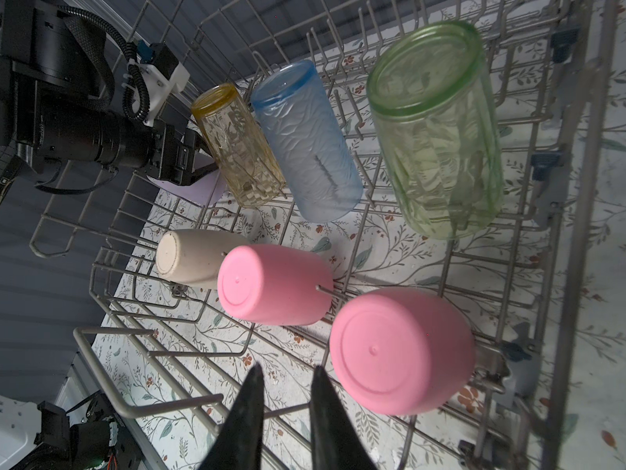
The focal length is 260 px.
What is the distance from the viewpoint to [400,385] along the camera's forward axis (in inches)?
5.38

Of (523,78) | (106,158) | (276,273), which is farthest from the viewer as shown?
(523,78)

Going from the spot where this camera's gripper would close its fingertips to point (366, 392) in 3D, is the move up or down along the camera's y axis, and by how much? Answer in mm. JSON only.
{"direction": "down", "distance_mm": 29}

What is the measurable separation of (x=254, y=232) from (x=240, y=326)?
0.142 m

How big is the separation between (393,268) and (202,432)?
0.335 m

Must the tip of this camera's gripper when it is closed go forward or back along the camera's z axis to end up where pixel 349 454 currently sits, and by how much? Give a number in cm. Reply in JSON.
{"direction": "back", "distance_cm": 3.6}

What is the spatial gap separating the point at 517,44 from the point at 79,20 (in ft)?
1.417

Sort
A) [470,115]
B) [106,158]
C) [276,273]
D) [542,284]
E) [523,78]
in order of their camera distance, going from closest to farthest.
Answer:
[470,115]
[276,273]
[542,284]
[106,158]
[523,78]

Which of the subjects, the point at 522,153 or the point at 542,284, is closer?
the point at 542,284

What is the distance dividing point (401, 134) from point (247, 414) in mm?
148

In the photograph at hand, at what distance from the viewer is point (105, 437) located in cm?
42.7

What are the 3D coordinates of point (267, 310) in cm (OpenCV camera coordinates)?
(-3.8, 5.6, 20.9)

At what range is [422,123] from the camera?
0.143m

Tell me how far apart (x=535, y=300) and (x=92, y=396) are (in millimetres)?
730

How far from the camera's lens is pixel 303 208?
10.73 inches

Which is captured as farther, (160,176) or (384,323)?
(160,176)

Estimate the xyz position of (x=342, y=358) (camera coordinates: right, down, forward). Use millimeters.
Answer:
(16, 67, 155)

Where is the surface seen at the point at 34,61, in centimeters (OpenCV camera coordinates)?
(-23.5, -13.6, 19.7)

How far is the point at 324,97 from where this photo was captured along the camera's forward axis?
22.5 cm

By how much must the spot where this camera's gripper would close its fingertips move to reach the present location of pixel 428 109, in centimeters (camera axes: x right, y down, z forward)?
(6.7, -10.9, 4.3)

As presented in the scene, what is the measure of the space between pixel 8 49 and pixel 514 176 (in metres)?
0.455

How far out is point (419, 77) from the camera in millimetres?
147

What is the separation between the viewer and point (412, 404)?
13.6 centimetres

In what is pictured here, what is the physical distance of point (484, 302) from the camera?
9.91 inches

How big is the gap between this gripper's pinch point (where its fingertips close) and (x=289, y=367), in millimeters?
253

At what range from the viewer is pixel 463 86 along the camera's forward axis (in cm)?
13.2

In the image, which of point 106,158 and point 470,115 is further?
point 106,158
